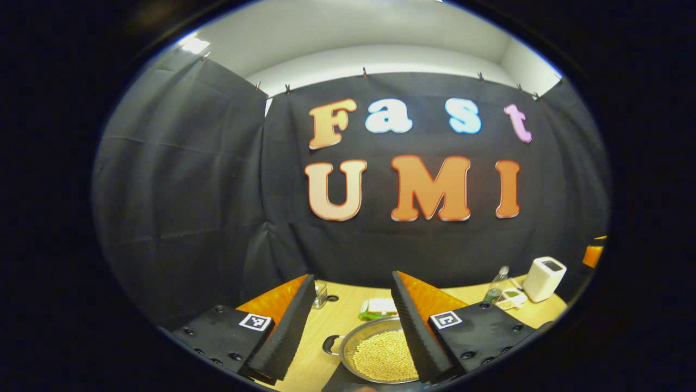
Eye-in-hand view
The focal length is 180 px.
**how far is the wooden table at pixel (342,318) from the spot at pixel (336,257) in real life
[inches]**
It comes to 14.2 in.

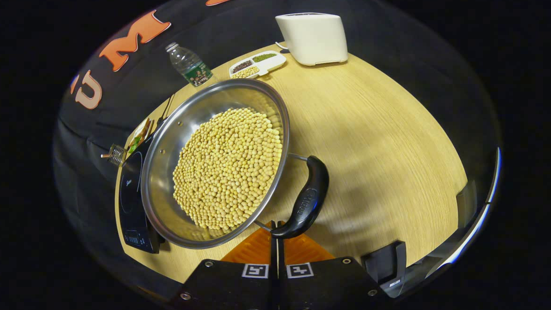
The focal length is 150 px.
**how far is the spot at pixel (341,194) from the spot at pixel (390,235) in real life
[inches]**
It comes to 3.3 in.

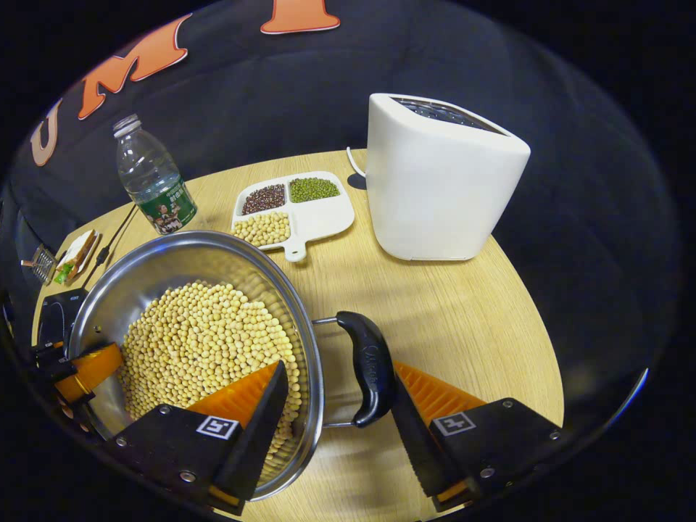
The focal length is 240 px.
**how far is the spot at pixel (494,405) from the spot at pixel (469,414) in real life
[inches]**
It comes to 0.5 in.

